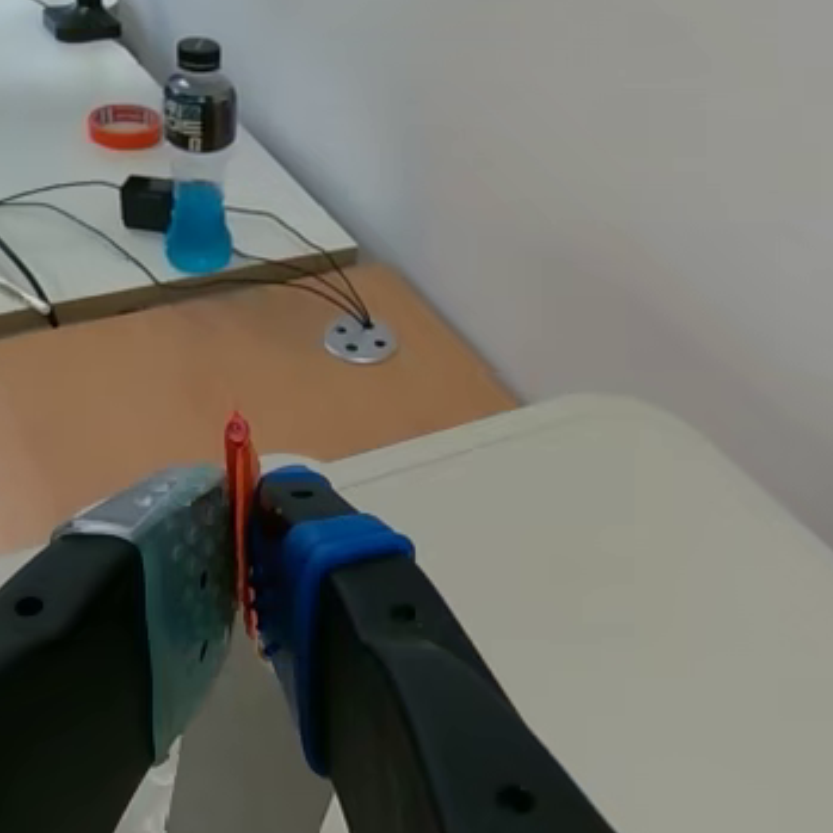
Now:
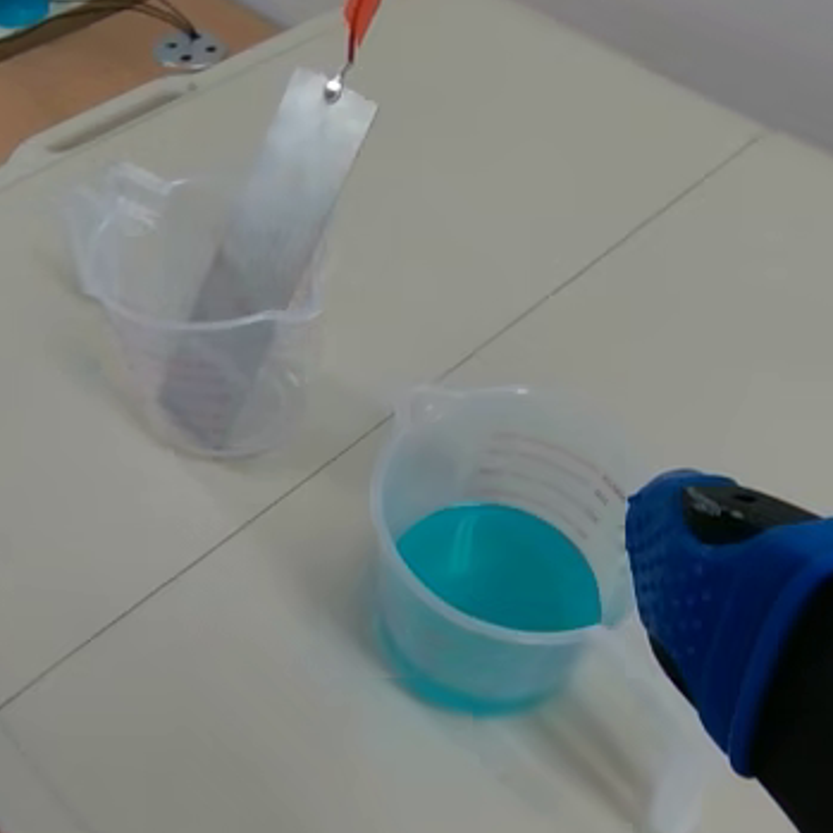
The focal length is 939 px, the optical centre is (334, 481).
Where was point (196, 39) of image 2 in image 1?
[368, 329]
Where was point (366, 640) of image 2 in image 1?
out of view
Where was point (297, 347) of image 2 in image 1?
out of view
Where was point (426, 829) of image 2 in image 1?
out of view
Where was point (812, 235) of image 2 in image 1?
out of view
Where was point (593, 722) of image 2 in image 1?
out of view
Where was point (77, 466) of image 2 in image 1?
out of view
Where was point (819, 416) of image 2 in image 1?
out of view
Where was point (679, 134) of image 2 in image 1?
out of view
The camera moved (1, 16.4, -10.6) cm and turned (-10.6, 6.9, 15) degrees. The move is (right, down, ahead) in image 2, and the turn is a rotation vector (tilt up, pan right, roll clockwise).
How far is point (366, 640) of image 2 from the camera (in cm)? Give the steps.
In image 1: out of view, so can't triangulate
Depth by eye ≈ 34.8 cm
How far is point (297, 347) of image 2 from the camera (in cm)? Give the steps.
In image 1: out of view, so can't triangulate
Depth by eye ≈ 34.0 cm
